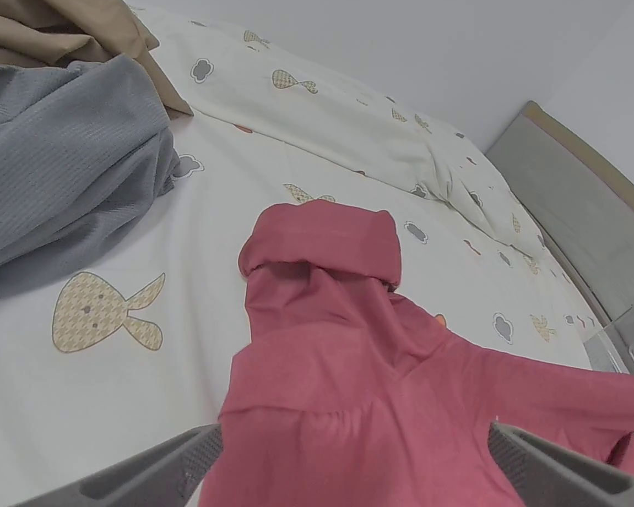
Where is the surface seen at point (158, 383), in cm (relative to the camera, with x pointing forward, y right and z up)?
(14.4, -9.3, -7.2)

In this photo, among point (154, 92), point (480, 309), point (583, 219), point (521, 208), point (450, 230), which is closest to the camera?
point (154, 92)

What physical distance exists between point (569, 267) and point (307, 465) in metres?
1.174

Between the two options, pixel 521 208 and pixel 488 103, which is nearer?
pixel 521 208

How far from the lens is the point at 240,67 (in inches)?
17.53

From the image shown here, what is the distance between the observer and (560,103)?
1001 mm

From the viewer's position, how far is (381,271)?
0.210 metres

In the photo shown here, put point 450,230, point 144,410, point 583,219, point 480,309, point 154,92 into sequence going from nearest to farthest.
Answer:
point 144,410
point 154,92
point 480,309
point 450,230
point 583,219

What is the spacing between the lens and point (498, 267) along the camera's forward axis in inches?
19.17

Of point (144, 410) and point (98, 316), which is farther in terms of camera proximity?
point (98, 316)

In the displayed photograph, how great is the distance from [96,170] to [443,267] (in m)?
0.398

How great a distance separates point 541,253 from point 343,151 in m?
0.587

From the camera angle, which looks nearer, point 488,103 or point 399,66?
point 399,66

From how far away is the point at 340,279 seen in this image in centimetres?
20.6

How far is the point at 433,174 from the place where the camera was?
53.1 cm

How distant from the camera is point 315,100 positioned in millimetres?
464

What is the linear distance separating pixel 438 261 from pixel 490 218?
28.4 centimetres

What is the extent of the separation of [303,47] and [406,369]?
0.891 metres

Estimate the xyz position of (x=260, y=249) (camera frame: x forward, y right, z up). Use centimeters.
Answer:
(20.8, -4.1, 0.3)

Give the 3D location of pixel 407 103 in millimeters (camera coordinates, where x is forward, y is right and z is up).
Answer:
(949, 312, 549)

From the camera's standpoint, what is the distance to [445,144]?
88.6 cm

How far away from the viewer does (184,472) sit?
6.3 centimetres

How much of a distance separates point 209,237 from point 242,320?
80 mm
